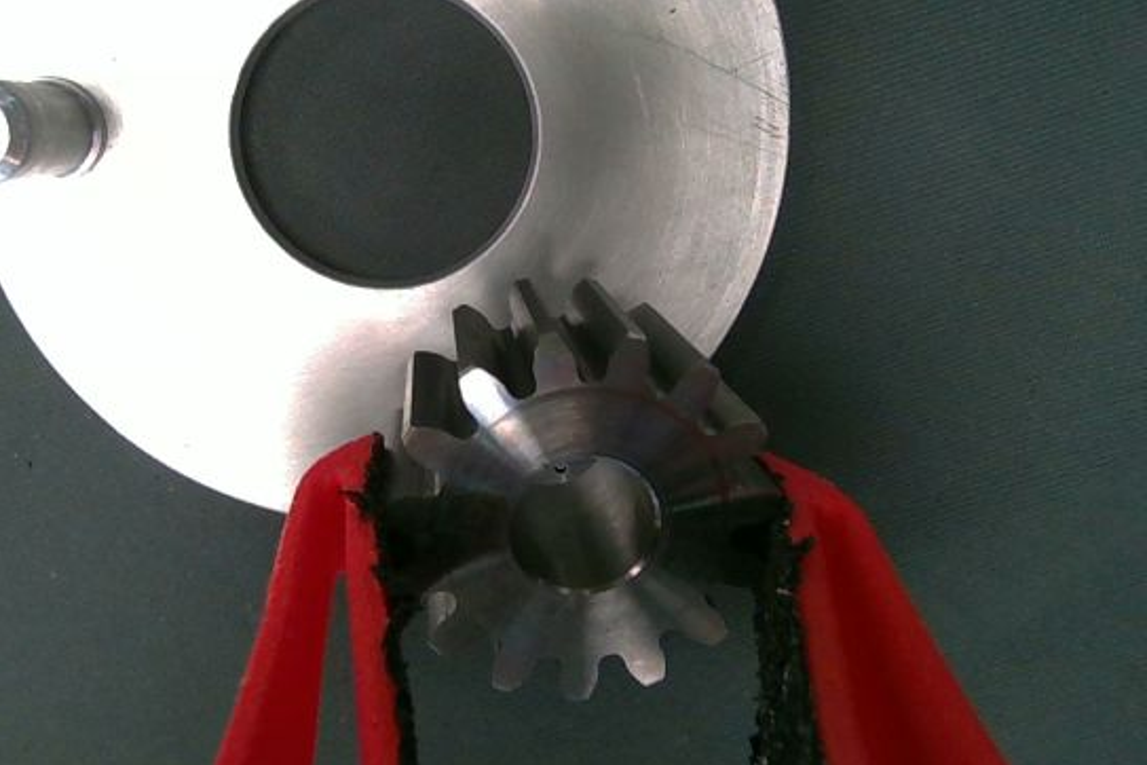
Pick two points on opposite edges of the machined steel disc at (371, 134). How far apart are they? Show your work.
Real size ≈ 10.9 cm
Edges: (110, 134), (784, 134)
Apparent size = 784 - 110 = 674 px
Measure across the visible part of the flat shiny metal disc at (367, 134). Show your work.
Real size ≈ 10.8 cm
Edges: (115, 134), (784, 134)
Apparent size = 784 - 115 = 669 px
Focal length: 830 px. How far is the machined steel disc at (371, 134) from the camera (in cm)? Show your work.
Depth = focal length * real size / apparent size = 830 * 10.9 / 674 = 13.4 cm
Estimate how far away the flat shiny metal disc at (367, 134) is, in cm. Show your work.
Depth = focal length * real size / apparent size = 830 * 10.8 / 669 = 13.4 cm
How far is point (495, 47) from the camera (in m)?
0.14
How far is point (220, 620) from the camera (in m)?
0.15
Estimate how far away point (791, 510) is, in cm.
8.3
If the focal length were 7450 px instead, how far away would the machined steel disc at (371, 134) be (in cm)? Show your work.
Depth = focal length * real size / apparent size = 7450 * 10.9 / 674 = 120.5 cm
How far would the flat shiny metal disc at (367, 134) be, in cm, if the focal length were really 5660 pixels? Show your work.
Depth = focal length * real size / apparent size = 5660 * 10.8 / 669 = 91.4 cm
